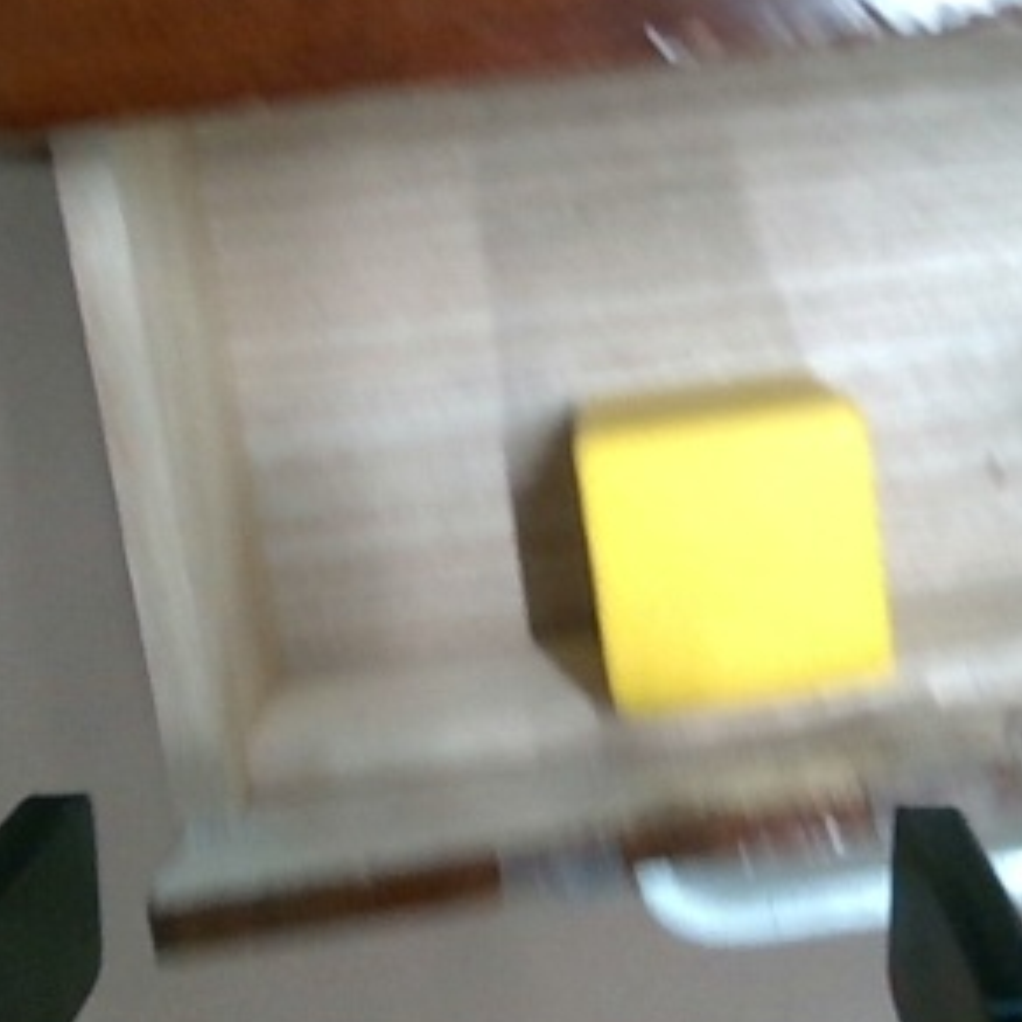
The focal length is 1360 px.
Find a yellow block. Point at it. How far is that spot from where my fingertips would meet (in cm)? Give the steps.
Where the fingertips would meet: pixel (507, 838), depth ≈ 16.4 cm
Yellow block: pixel (722, 495), depth ≈ 23.8 cm
Ahead = object depth − fingertip depth = 23.8 − 16.4 = 7.4 cm
Right of the fingertips ≈ 3.3 cm
Down from the fingertips ≈ -3.3 cm
Distance = √(ahead² + right² + down²) = √(7.4² + 3.3² + (-3.3)²) = 8.7 cm
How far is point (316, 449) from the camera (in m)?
0.276
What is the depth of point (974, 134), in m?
0.275
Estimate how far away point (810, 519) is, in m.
0.238
